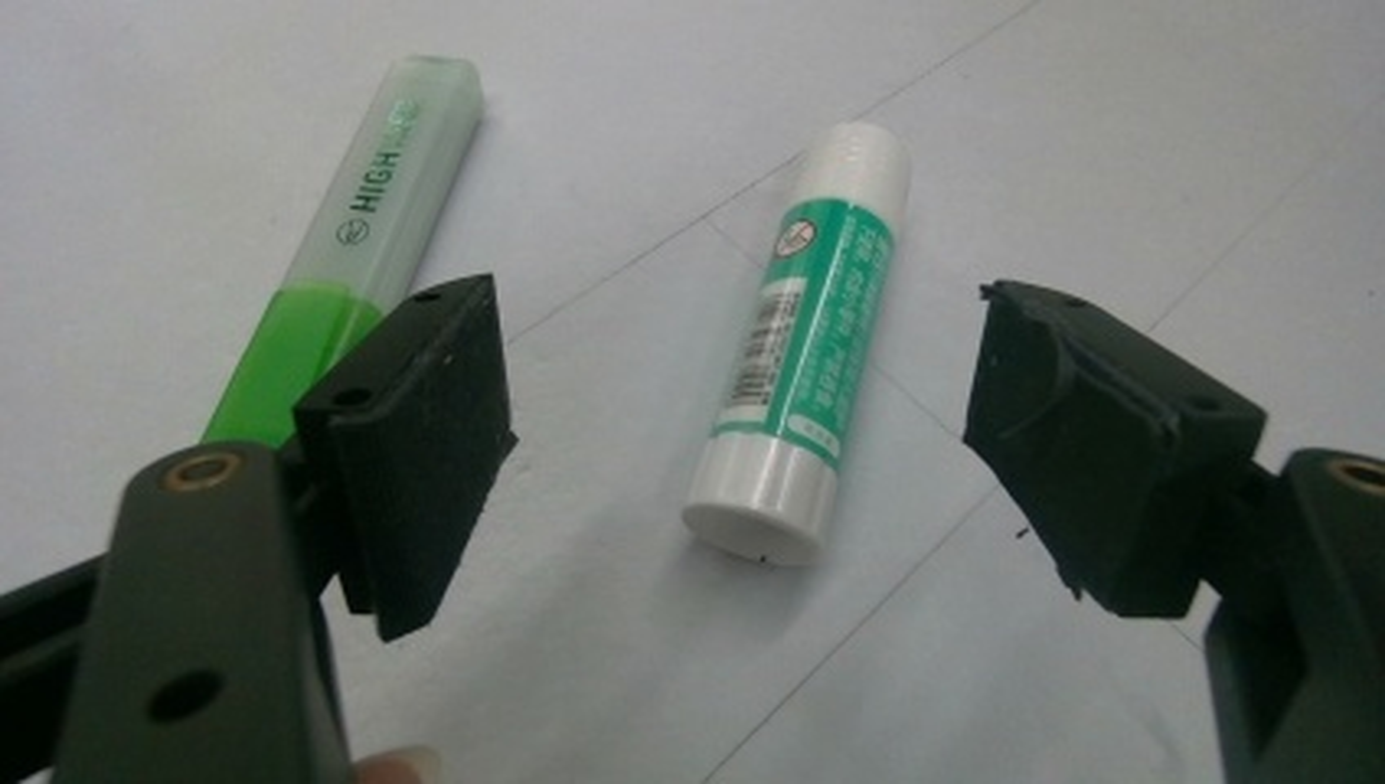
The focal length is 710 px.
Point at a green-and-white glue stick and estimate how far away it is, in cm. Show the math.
Position in the image: (801, 344)
Opposite edges: (753, 324), (866, 359)
Size in pixels = √((866 − 753)² + (359 − 324)²) = 118 px
True size ≈ 2.2 cm
Distance from the camera = focal length × true size ÷ size in pixels = 710 × 2.2 ÷ 118 = 13.2 cm
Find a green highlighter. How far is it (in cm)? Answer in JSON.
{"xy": [367, 230], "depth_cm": 15.5}
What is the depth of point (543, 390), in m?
0.151
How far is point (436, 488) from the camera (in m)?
0.083
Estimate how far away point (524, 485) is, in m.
0.141
